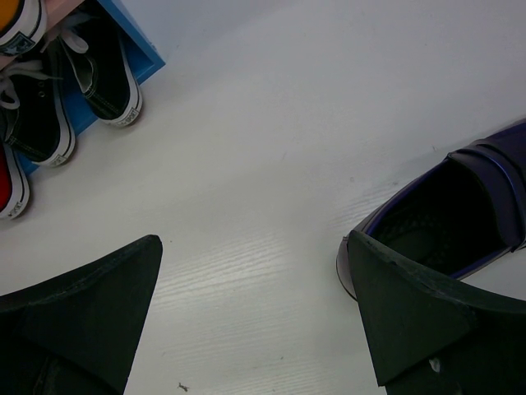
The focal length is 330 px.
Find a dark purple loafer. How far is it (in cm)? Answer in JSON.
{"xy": [457, 218], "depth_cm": 29.7}
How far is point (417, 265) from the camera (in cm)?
10.2
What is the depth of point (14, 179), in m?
0.431
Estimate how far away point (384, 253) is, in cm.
11.3
